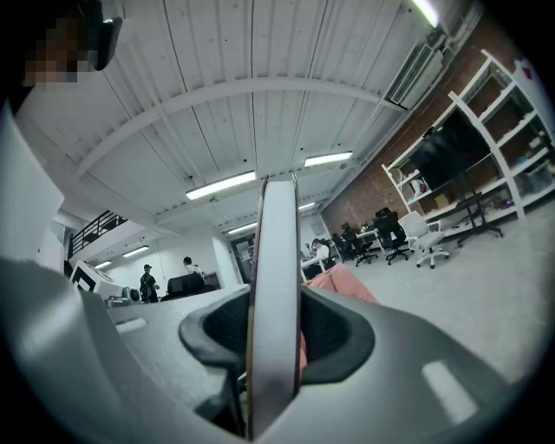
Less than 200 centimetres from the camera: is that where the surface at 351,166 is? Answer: No
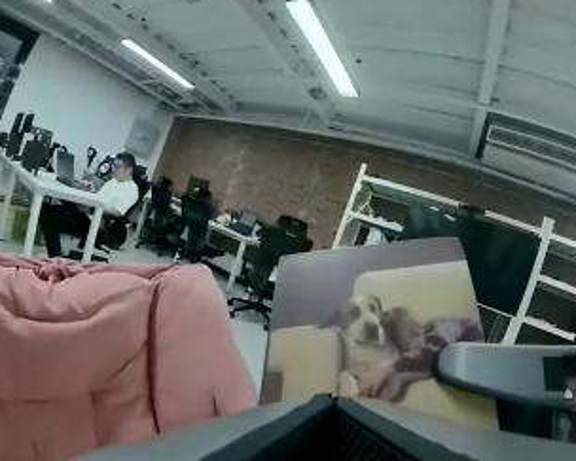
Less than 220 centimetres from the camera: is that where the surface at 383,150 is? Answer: No
